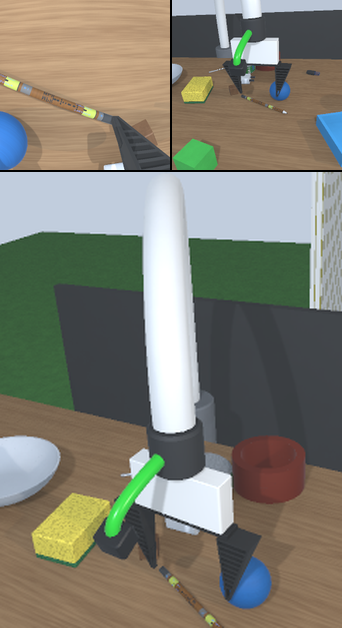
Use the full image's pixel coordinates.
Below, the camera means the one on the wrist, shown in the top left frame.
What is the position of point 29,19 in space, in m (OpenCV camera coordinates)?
(-0.042, -0.049, 0.122)

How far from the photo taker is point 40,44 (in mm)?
132

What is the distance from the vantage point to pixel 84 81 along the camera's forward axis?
151 millimetres

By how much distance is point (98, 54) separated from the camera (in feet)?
0.461

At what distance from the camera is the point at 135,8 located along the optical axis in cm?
12.5

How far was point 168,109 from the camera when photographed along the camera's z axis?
17.5cm

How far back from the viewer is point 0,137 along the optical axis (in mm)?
120

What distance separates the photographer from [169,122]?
185 mm

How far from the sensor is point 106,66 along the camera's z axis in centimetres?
14.6

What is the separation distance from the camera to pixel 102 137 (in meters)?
0.184
